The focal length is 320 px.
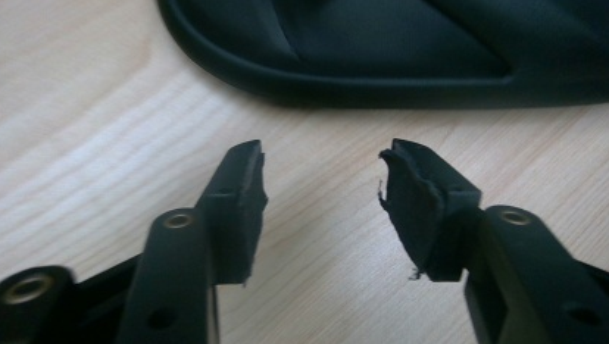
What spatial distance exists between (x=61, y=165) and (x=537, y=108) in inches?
9.56

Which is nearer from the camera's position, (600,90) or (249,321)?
(249,321)

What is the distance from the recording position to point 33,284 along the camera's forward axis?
57mm

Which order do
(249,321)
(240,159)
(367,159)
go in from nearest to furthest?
(240,159) → (249,321) → (367,159)

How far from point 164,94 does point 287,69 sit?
2.46 inches

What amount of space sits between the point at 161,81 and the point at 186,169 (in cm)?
4.8

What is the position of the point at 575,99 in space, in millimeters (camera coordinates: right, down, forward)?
(144, -39, 168)

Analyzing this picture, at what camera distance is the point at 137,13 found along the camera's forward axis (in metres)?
0.164

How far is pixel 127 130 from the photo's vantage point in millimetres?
152

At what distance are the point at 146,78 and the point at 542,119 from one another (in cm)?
21.0

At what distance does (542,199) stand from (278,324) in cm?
14.6

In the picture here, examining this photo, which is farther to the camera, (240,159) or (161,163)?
(161,163)

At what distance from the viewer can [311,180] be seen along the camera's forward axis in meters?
0.154

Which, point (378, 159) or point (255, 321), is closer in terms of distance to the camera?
point (255, 321)

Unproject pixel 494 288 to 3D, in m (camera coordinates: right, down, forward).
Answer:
(0.041, 0.025, 0.068)

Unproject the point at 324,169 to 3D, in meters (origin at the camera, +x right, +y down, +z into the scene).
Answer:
(0.010, -0.001, 0.156)

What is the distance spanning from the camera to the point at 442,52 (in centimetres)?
16.0

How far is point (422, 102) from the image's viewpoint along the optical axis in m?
0.160

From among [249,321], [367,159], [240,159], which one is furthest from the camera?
[367,159]

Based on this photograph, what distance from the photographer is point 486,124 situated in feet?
0.555

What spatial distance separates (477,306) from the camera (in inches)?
2.85

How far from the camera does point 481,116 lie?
17.0 centimetres

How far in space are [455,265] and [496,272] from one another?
1.7 cm
